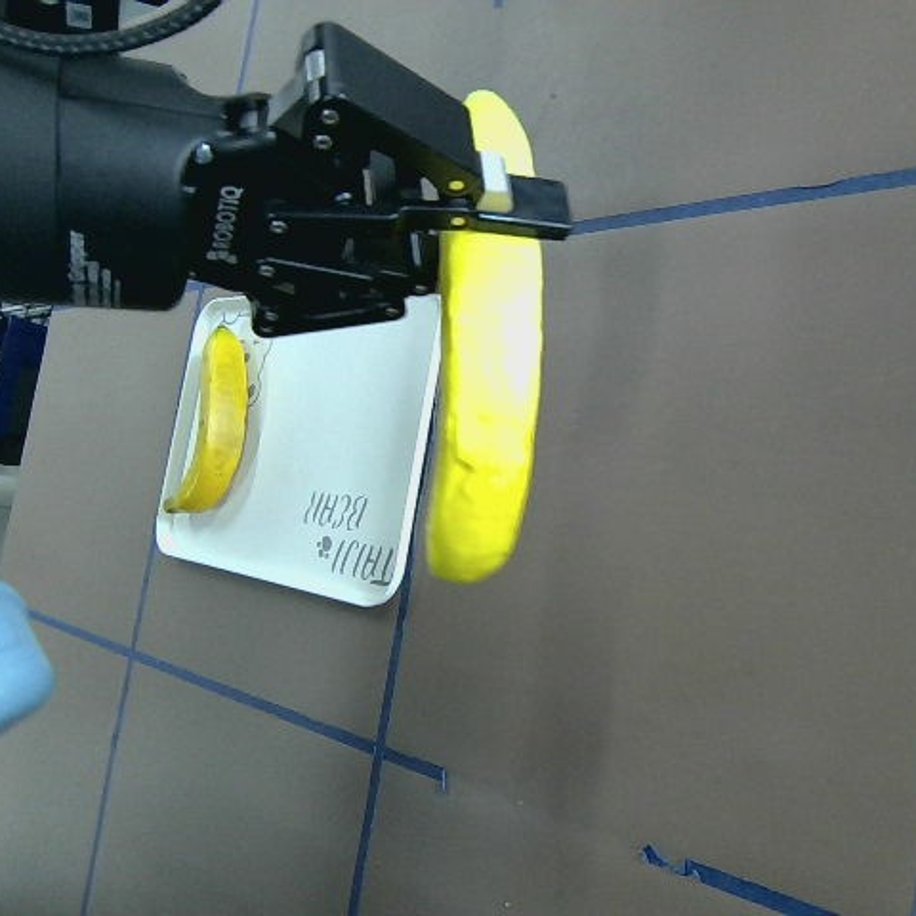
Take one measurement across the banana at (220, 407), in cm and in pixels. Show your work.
True size ~ 17.2 cm
Endpoints: (194, 513), (238, 340)
Size in pixels = sqrt((238 - 194)**2 + (513 - 340)**2) = 179 px
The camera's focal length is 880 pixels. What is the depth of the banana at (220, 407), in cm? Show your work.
Depth = focal length * true size / size in pixels = 880 * 17.2 / 179 = 84.6 cm
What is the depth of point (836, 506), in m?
0.482
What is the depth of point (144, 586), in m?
0.928
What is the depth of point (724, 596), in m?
0.515
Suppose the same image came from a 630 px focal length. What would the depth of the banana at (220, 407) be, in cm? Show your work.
Depth = focal length * true size / size in pixels = 630 * 17.2 / 179 = 60.5 cm
